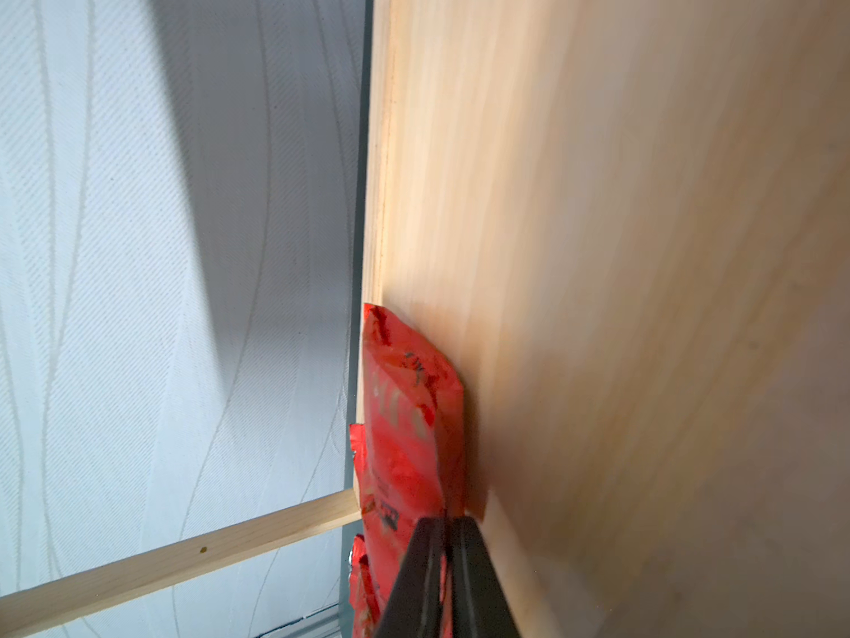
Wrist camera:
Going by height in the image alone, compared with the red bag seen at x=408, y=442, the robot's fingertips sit lower.
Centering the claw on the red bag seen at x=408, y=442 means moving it 8 millimeters to the left and 14 millimeters up.
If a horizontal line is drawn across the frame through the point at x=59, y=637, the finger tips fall above it.
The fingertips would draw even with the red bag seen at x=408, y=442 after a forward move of 19 millimeters.
